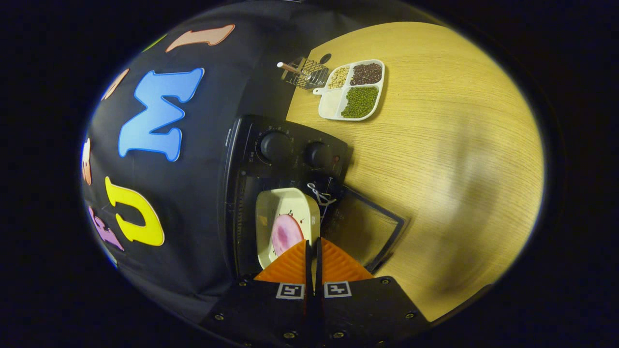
[request] How far off is pixel (x=319, y=99) from whoever took this picture? Use mm. No need to be exact. Digits only.
[reply] 358
[request] How far off is pixel (x=410, y=150) from whoever took this picture? Use mm. No need to be exact. Digits only.
[reply] 188
[request] How far off is pixel (x=275, y=63) from whoever took this picture? Use mm. No need to be exact. Digits only.
[reply] 393
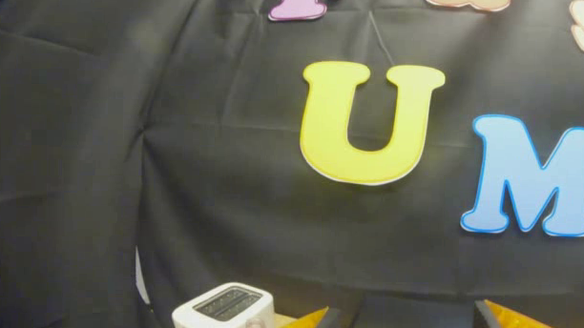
[request] How far off is pixel (x=206, y=238) from whoever took this picture? Use mm. No need to be exact. Digits only.
[reply] 842
[request] How far off is pixel (x=311, y=31) from whoever took this picture? Use mm. No need to be exact. Digits only.
[reply] 797
[request] How far off is pixel (x=393, y=215) from whoever took this picture? Use mm. No need to be exact. Digits only.
[reply] 664
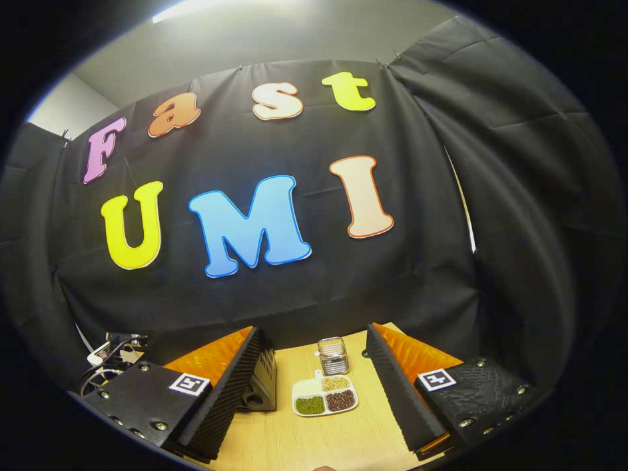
[request] How far off is pixel (x=452, y=196) from whoever took this picture? Use mm. No need to be exact. Digits only.
[reply] 735
[request] How far off is pixel (x=310, y=333) from whoever took this picture? Use mm. No need to be exact. Digits only.
[reply] 648
[request] How far off is pixel (x=285, y=325) from whoever took this picture? Use mm. No need to be exact. Digits only.
[reply] 633
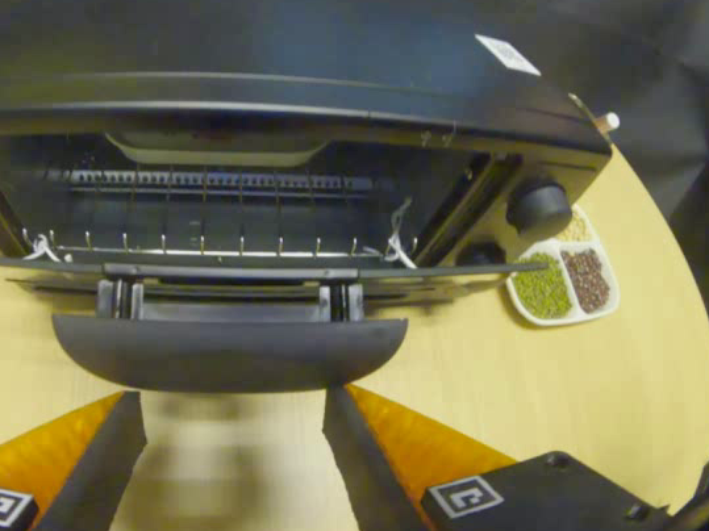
[request] How far off is pixel (x=296, y=118) from whoever took this picture? Use mm. No need to be exact. Digits only.
[reply] 126
[request] How far off is pixel (x=464, y=383) from whoever took this picture? Use mm. No need to be exact. Digits only.
[reply] 299
[request] How far off is pixel (x=122, y=400) from whoever took this picture? Use mm. No need to be exact. Digits only.
[reply] 129
